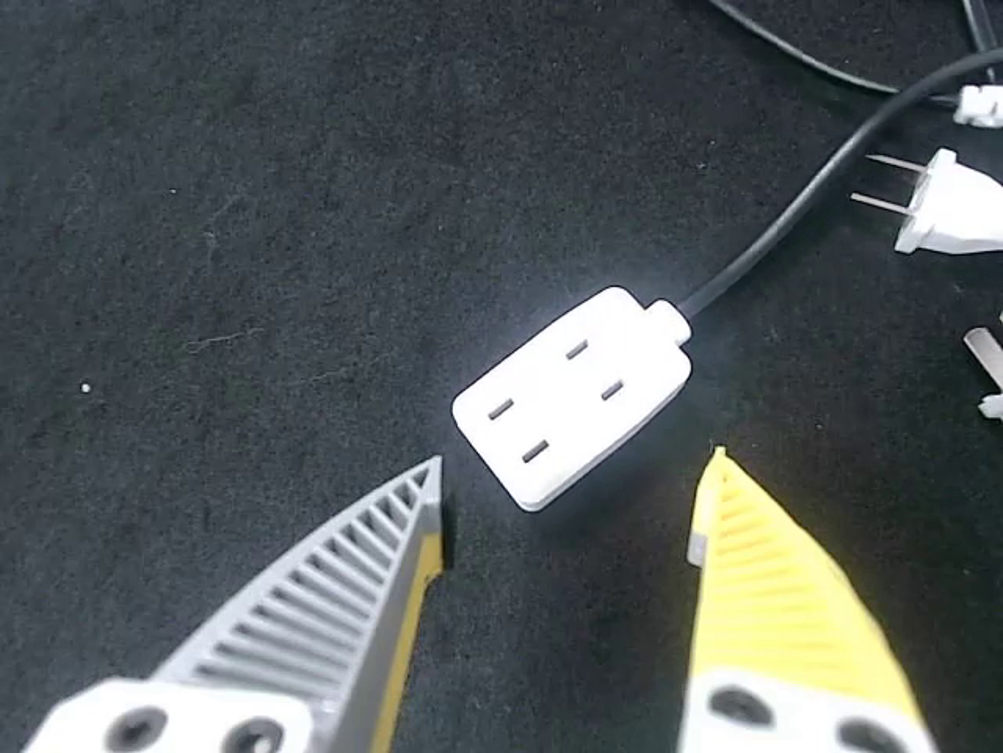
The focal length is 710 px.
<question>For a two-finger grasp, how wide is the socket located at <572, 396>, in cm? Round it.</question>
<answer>About 3 cm.</answer>
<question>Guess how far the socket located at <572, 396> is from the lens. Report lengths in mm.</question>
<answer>Close to 156 mm.</answer>
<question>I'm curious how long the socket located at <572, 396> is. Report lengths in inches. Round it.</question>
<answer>About 2 in, I think.</answer>
